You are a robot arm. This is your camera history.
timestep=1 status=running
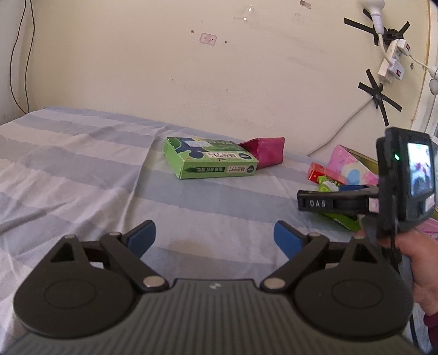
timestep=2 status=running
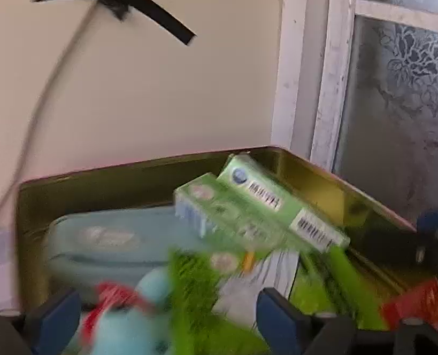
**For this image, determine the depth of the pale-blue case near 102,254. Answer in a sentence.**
The pale-blue case near 102,254 has a depth from the camera of 31.0 centimeters.

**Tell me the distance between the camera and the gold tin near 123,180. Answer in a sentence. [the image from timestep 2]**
Along the camera's viewing axis, the gold tin near 123,180 is 40.2 centimeters out.

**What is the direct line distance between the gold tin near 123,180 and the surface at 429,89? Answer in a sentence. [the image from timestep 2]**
The 3D distance between the gold tin near 123,180 and the surface at 429,89 comes to 38.1 centimeters.

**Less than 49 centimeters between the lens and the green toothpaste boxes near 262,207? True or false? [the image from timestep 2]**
True

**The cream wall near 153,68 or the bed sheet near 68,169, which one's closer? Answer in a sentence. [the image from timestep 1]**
Of the two, the bed sheet near 68,169 and the cream wall near 153,68, the one nearest the camera is the bed sheet.

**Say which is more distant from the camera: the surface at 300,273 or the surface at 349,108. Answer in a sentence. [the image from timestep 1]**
Between the surface at 300,273 and the surface at 349,108, the more distant from the lens is the surface at 349,108.

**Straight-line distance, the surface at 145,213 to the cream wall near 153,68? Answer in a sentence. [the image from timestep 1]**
The straight-line distance between the surface at 145,213 and the cream wall near 153,68 is 35.8 centimeters.

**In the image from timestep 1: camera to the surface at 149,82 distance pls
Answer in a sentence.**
Looking through the camera, the surface at 149,82 is about 41.2 centimeters away.

